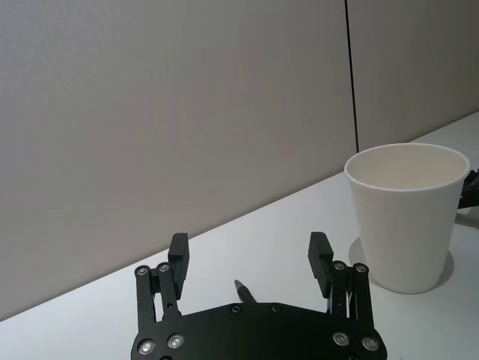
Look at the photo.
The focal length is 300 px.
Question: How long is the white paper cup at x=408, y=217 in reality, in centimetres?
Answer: That's around 12.7 cm.

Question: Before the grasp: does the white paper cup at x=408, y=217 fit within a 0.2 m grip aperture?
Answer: Yep

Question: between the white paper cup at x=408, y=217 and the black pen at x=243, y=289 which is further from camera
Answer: I think the black pen.

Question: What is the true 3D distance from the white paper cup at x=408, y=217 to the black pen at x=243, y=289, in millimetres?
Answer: 172 mm or so.

